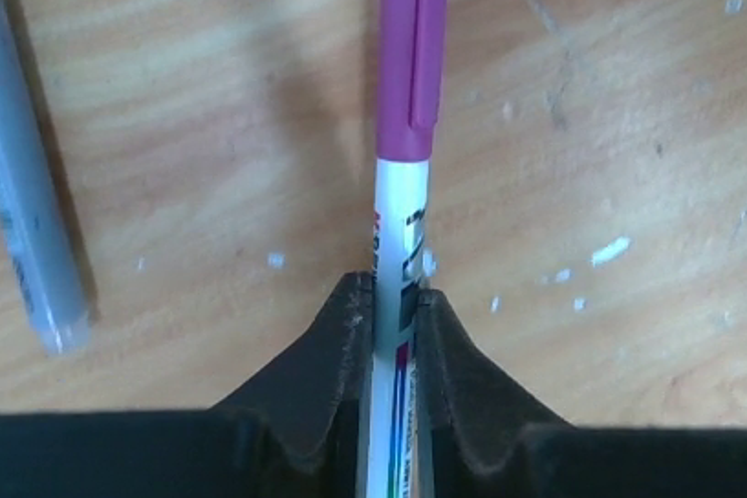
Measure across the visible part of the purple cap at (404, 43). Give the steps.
True size ≈ 1.1 cm
Edges: (380, 43), (443, 44)
Size in pixels = √((443 − 380)² + (44 − 43)²) = 63 px
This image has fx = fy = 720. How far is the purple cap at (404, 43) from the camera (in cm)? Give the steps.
Distance from the camera = focal length × true size / size in pixels = 720 × 1.1 / 63 = 12.6 cm
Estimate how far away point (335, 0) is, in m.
0.135
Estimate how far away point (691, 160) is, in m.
0.146
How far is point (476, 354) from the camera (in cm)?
10.3
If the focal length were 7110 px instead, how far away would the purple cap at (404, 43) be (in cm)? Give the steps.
Distance from the camera = focal length × true size / size in pixels = 7110 × 1.1 / 63 = 124.1 cm
